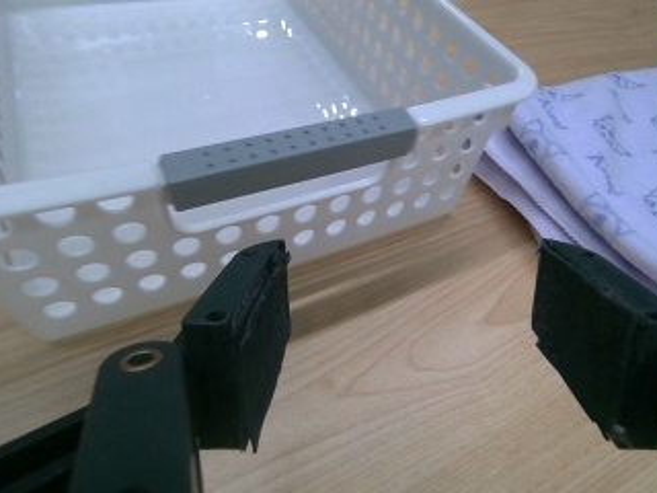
Going from the basket at 97,206 to the towel at 653,171 in camera left/right, up/down and forward/back terms: 236 mm to the right, 31 mm up and 125 mm forward.
The horizontal direction the towel at 653,171 must move in the image to reach the grey handle strip is left.
Pushing the grey handle strip to the towel at 653,171 moves it, in depth from the camera, farther
